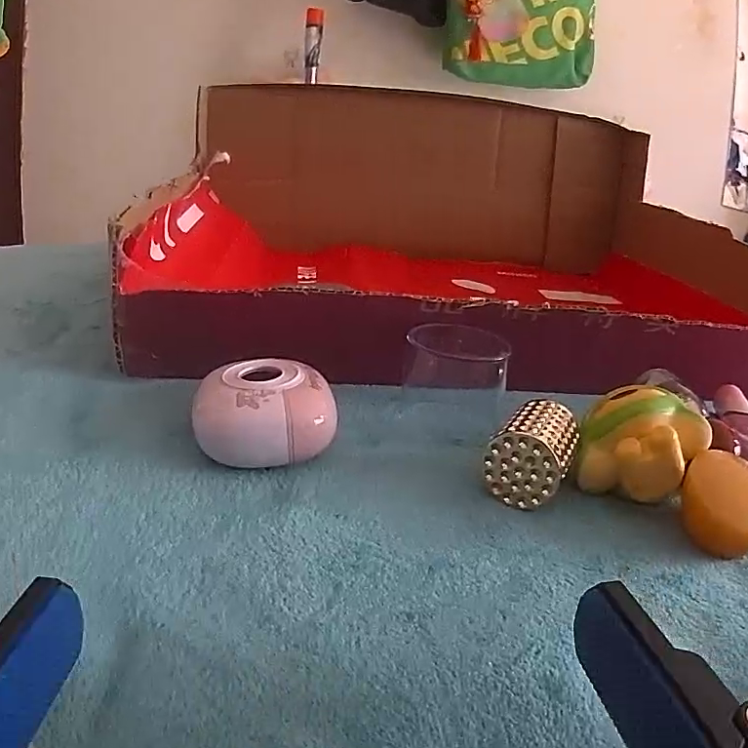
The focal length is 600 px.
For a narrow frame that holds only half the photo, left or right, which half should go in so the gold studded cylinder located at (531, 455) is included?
Right
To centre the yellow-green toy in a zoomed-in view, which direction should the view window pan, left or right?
Right
